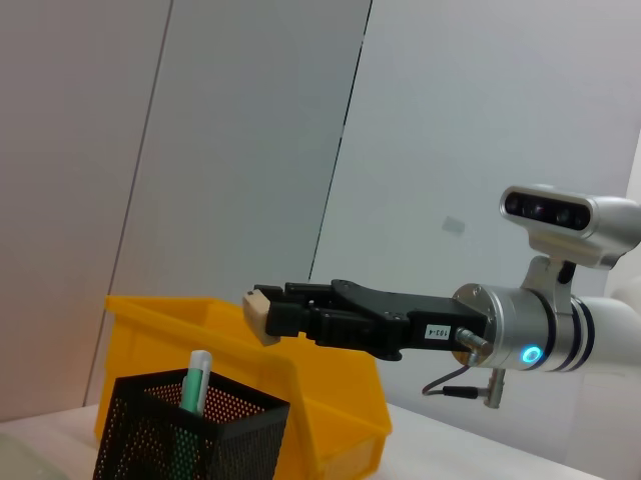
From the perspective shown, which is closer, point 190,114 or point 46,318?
point 46,318

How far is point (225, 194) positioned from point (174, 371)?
1.217 feet

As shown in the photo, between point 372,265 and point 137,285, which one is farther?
point 372,265

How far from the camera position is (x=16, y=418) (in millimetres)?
516

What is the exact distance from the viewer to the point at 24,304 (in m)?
0.501

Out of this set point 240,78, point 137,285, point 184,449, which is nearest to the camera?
point 184,449

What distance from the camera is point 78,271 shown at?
543 millimetres

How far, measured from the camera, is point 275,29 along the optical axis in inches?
29.16

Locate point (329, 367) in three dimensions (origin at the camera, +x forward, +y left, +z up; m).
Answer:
(0.547, -0.014, -0.112)

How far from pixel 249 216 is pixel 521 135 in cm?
40.0

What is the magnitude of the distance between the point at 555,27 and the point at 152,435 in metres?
0.791

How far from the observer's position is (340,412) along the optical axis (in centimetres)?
53.6

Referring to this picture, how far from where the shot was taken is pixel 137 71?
559 millimetres

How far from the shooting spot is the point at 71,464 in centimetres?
46.0

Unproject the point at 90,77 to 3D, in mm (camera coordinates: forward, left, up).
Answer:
(515, 187, 139)

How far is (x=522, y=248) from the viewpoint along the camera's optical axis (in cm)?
84.9

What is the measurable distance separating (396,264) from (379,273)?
30 mm
